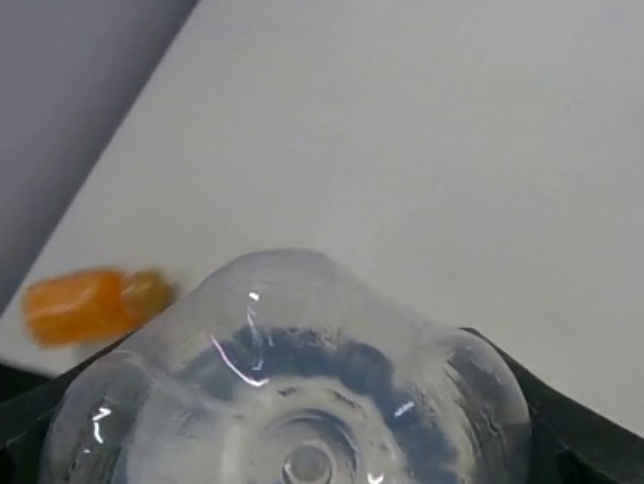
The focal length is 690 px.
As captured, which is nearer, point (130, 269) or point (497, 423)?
point (497, 423)

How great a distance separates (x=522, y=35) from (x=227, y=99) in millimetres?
305

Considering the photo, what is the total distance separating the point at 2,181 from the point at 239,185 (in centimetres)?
29.2

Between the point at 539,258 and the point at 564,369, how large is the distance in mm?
81

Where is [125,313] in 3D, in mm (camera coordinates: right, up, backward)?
(-170, -61, -596)

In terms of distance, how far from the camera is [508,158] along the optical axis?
522 millimetres

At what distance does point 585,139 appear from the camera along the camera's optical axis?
0.498 meters

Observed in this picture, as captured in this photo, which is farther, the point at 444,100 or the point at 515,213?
the point at 444,100

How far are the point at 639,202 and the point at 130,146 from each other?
530mm

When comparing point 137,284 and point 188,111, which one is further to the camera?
point 188,111

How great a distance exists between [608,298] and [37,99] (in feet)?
2.068

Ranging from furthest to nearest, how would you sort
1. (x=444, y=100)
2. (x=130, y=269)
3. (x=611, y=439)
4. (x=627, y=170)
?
(x=130, y=269)
(x=444, y=100)
(x=627, y=170)
(x=611, y=439)

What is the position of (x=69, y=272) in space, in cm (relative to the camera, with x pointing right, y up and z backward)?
(-26.2, -3.2, -71.5)

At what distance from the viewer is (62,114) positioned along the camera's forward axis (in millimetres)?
794

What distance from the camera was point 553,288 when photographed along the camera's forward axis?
457mm

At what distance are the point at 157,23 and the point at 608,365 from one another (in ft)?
2.247

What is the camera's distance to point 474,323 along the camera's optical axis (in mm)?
473

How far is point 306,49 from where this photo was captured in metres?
0.698

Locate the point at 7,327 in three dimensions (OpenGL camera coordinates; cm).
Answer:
(-33.0, -8.9, -72.3)

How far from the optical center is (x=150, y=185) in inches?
28.22

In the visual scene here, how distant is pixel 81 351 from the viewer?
2.115 ft

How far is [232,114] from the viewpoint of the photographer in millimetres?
705

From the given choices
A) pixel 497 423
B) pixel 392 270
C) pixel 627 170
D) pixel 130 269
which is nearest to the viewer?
pixel 497 423
